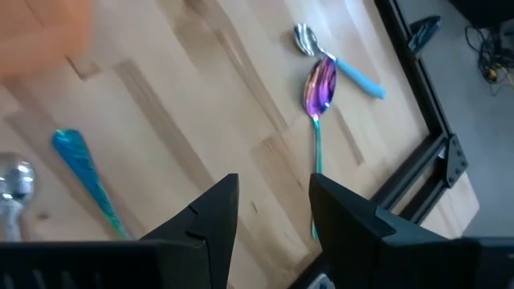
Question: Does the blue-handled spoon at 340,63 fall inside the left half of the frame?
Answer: no

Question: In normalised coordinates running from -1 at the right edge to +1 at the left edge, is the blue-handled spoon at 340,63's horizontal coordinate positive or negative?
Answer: negative

